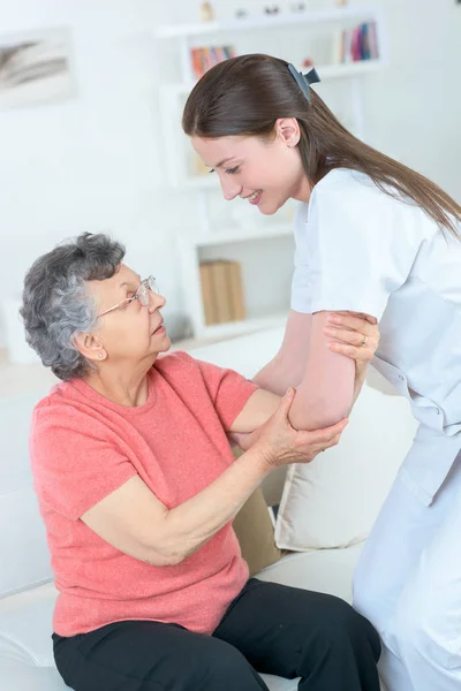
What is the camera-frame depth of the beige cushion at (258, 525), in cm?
225.8
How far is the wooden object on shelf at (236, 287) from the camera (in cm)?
496.9
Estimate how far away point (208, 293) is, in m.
4.934
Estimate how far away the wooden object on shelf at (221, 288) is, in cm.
494.5
